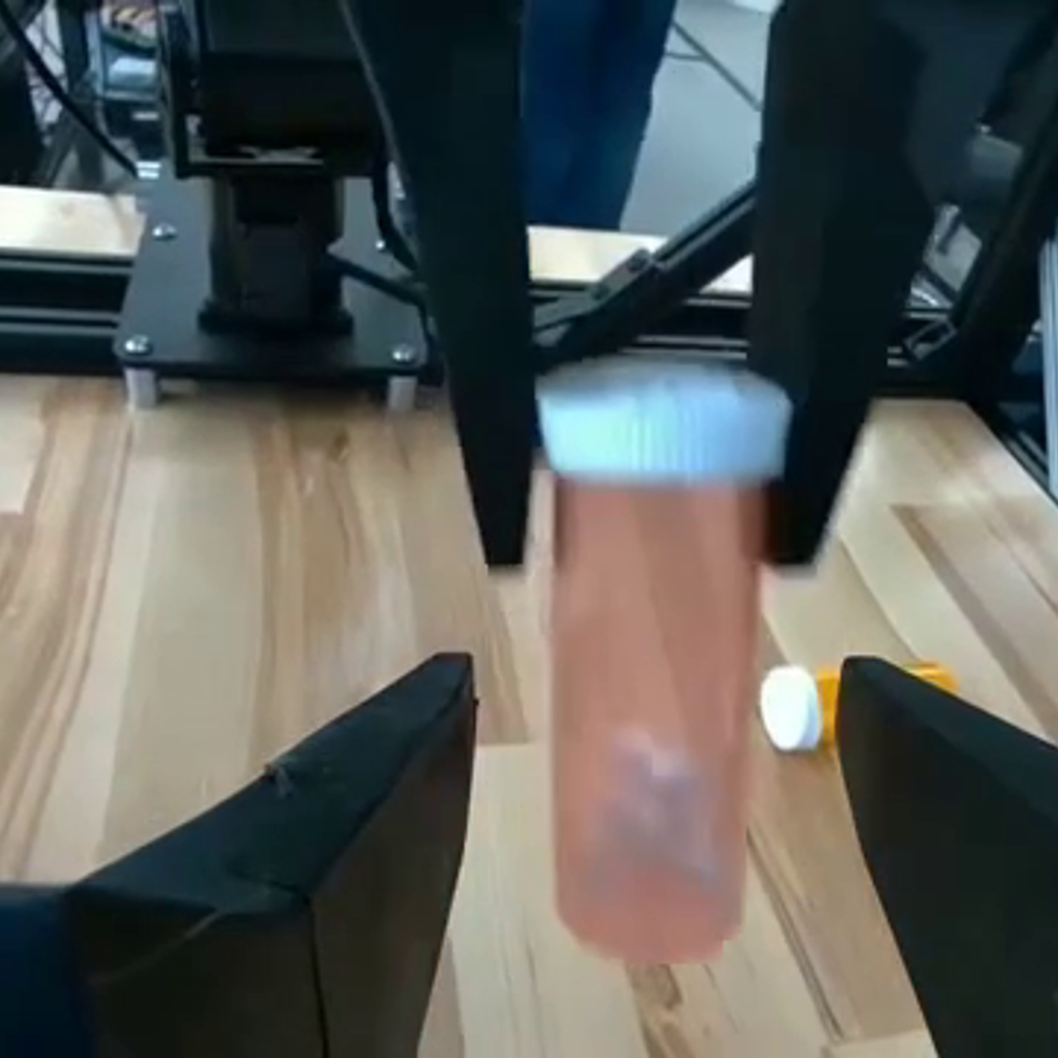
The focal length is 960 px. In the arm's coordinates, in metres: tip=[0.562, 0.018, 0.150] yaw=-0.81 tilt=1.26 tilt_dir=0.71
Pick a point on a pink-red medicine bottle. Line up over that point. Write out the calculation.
Pink-red medicine bottle: pixel (650, 733)
Spot straight below the gripper: (676, 702)
Error right in the image ≈ -0.003 m
Error up in the image ≈ -0.006 m
Image right, in the arm's axes = (cos(yaw), sin(yaw)) = (cos(-0.81), sin(-0.81)) = (0.689, -0.724)
Image up, in the arm's axes = (-sin(yaw), cos(yaw)) = (0.724, 0.689)
Move = error right × image right + error up × image up = -0.003 × (0.689, -0.724) + (-0.006) × (0.724, 0.689) = (-0.006, -0.002) m
New position = tip + move = (0.562, 0.018) + (-0.006, -0.002) = (0.556, 0.016) m
Length of the move = √((-0.006)² + (-0.002)²) = 0.006 m
Lined up before moving (within 0.02 m)? 0.006 < 0.02, so yes
